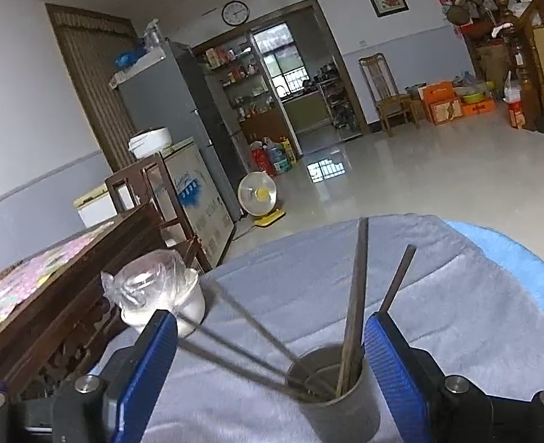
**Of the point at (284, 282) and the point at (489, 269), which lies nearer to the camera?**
The point at (489, 269).

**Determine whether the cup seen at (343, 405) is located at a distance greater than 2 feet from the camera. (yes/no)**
No.

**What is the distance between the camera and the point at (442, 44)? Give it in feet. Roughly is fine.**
13 feet.

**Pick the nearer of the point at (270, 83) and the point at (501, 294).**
The point at (501, 294).

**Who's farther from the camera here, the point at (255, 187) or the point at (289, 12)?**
The point at (289, 12).

